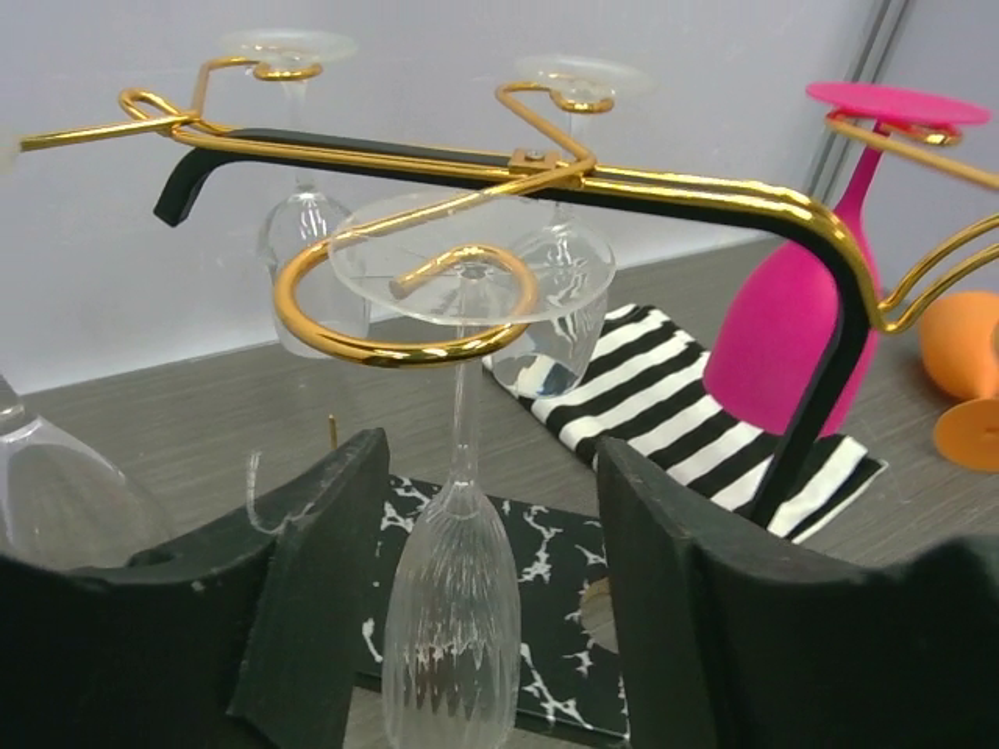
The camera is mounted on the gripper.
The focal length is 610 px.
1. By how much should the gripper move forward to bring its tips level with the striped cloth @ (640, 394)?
249 mm
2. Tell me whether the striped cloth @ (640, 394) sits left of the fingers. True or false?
false
